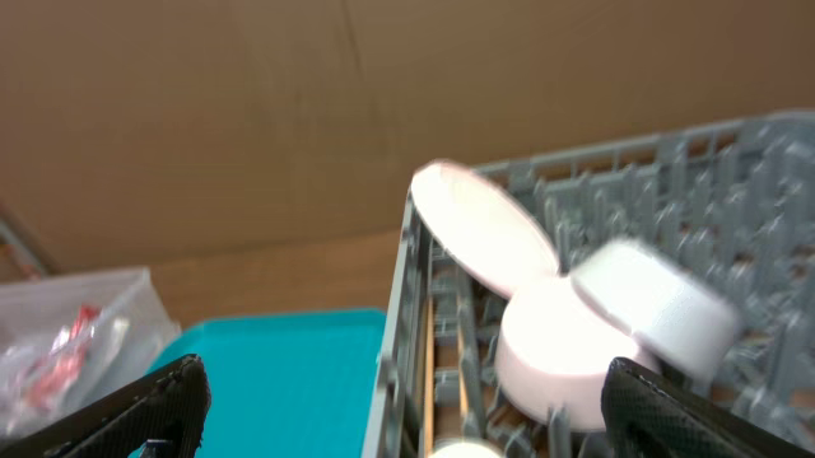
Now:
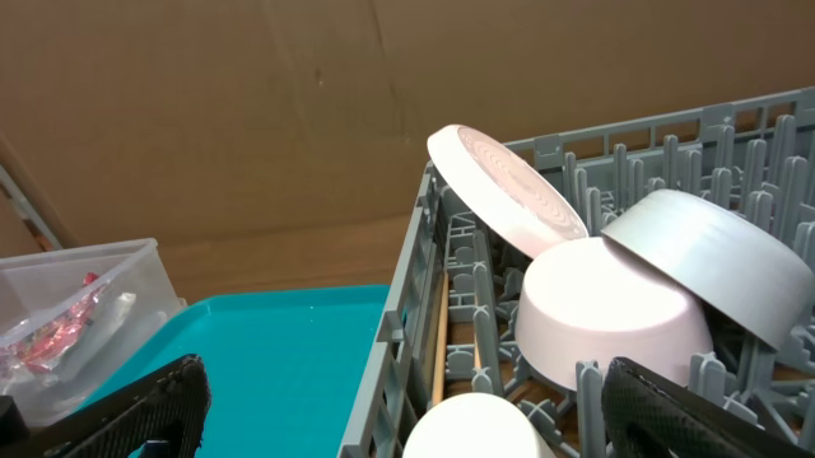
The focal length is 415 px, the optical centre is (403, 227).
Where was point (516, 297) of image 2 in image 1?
[495, 324]
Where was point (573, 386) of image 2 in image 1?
[545, 422]
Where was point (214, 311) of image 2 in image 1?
[209, 334]
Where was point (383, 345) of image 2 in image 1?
[383, 393]
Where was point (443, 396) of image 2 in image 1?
[434, 422]
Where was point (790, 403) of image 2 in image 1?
hidden
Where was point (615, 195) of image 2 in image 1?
[582, 217]
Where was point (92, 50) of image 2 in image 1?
[66, 72]
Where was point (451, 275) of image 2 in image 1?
[435, 299]
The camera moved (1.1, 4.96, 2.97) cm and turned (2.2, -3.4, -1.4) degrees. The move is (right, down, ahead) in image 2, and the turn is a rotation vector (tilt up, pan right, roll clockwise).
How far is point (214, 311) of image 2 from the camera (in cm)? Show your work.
In image 1: (209, 334)
Lens distortion: small
With the camera's turn undone = (209, 334) rotated by (-2.2, 3.4, 1.4) degrees = (234, 344)
Parallax in y = 344 - 311 = 33 px
Pixels from centre = 344 - 227 = 117 px
Depth = (focal length * move down - pixels from centre * move ahead) / parallax = (415 * 4.96 - 117 * 2.97) / 33 = (2058.4 - 347.49) / 33 = 1710.91 / 33 = 51.8 cm
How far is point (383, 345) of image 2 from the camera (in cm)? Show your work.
In image 1: (383, 393)
Lens distortion: small
With the camera's turn undone = (383, 393) rotated by (-2.2, 3.4, 1.4) degrees = (403, 411)
Parallax in y = 411 - 345 = 66 px
Pixels from centre = 411 - 227 = 184 px
Depth = (focal length * move down - pixels from centre * move ahead) / parallax = (415 * 4.96 - 184 * 2.97) / 66 = (2058.4 - 546.48) / 66 = 1511.92 / 66 = 22.9 cm
